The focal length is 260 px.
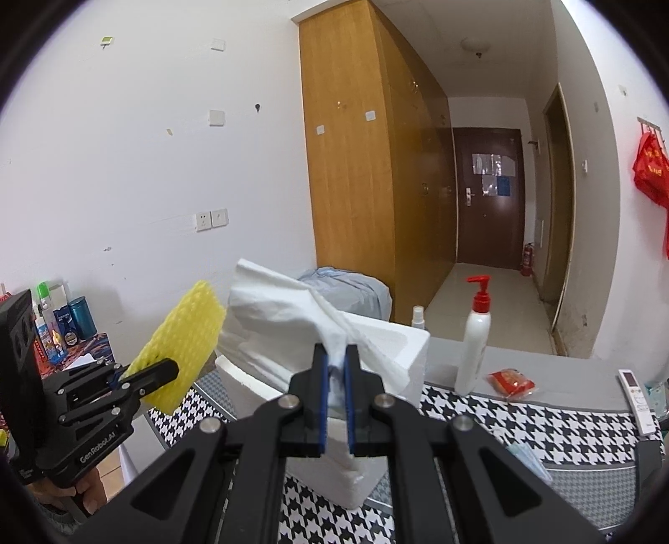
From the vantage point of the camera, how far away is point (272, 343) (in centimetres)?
12.2

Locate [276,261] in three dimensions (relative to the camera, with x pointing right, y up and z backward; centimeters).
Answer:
(-34.7, 13.8, -148.4)

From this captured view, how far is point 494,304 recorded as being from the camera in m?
2.17

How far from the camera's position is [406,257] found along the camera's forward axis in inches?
63.70

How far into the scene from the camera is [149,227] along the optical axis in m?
0.85

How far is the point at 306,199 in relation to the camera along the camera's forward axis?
1.61 meters

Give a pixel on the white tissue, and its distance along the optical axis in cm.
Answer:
[289,310], 11.8 cm

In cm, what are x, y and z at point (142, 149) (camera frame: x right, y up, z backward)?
(-80.3, 56.4, -73.1)

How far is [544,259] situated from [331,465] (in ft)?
9.88

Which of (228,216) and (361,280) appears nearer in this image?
(228,216)

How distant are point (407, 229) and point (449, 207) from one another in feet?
5.58

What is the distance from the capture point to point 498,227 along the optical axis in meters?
3.01

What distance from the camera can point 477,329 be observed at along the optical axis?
1.050ft

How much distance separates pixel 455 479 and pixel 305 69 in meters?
1.98

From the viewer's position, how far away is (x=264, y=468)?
49 millimetres

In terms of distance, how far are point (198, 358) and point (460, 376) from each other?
14.19 inches

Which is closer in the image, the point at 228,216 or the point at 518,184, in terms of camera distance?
the point at 228,216

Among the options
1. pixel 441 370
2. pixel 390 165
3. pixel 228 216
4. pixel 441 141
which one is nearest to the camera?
pixel 441 370
